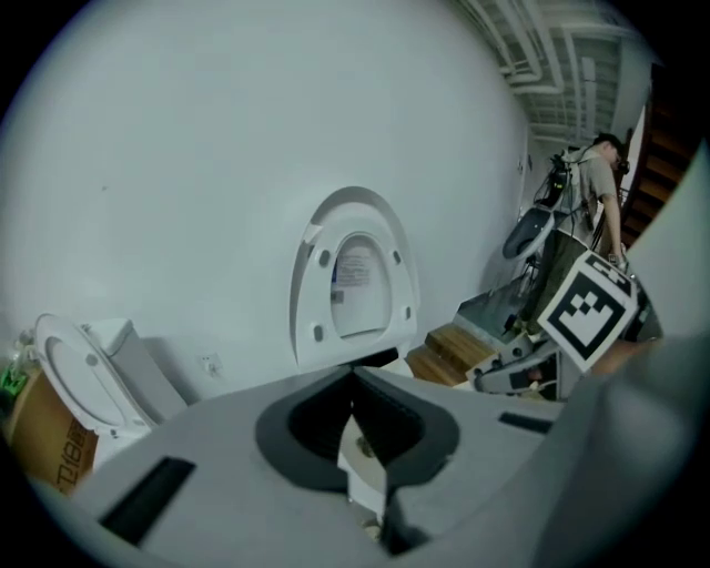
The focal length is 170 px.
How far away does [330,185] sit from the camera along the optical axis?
44.4 centimetres

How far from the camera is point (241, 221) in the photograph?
0.373 meters

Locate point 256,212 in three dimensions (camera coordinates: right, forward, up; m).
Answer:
(-0.251, 0.384, 0.187)

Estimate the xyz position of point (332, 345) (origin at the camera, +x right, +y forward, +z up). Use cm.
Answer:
(-5.3, 40.7, -15.6)

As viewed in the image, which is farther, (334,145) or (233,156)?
(334,145)

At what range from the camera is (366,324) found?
0.552 metres

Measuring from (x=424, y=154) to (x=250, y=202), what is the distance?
65.5 centimetres

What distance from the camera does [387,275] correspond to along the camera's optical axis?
1.662 ft

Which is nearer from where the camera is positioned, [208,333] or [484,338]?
[208,333]

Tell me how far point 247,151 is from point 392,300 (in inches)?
22.53

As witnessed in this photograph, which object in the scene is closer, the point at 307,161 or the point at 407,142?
the point at 307,161

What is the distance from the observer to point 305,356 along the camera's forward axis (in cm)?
37.6

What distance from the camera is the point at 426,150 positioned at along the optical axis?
0.540m

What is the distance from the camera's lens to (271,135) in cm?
31.6

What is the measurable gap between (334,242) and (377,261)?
0.551ft

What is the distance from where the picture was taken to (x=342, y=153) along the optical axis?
41.9cm

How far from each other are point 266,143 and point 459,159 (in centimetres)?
86.7

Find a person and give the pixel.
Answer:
[600, 189]
